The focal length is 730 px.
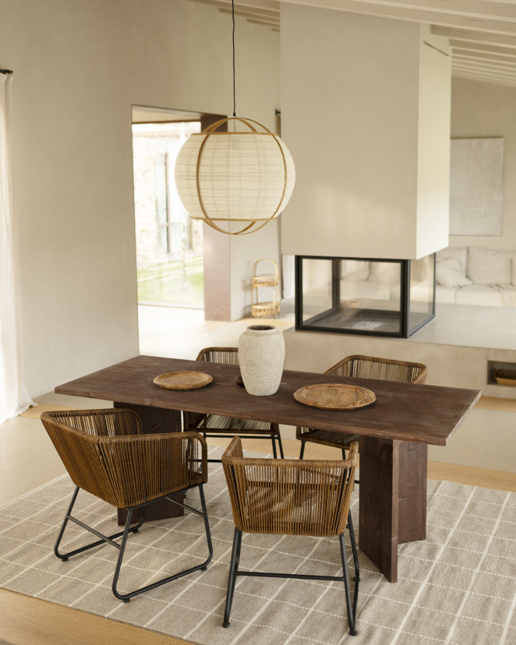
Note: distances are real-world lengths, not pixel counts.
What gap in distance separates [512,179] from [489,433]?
4346 mm

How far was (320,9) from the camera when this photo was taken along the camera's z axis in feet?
17.7

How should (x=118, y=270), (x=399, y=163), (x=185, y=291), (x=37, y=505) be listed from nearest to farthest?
(x=37, y=505)
(x=399, y=163)
(x=118, y=270)
(x=185, y=291)

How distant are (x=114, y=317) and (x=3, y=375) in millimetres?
1497

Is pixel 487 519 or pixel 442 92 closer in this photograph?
pixel 487 519

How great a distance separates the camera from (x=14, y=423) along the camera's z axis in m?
5.08

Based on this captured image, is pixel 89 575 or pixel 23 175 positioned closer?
pixel 89 575

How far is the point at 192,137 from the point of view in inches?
118

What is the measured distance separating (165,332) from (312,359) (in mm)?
2664

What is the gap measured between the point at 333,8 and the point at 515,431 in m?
3.15

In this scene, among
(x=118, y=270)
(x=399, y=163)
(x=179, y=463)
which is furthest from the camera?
(x=118, y=270)

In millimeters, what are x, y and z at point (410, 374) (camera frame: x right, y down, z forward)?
(778, 265, 3760)

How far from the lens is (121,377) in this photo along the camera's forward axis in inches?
141

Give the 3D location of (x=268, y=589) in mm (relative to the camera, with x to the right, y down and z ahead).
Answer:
(42, 1070, 2950)

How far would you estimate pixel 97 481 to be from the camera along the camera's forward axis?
2871 mm

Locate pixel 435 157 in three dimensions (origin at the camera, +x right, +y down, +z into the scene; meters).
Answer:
(1.40, -1.30, 5.80)

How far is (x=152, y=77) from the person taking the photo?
261 inches

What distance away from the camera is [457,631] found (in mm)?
2653

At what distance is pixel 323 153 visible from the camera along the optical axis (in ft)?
18.3

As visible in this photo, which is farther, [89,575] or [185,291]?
[185,291]

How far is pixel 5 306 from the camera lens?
5.14 metres

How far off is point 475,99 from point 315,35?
3470mm

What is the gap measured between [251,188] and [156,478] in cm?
121
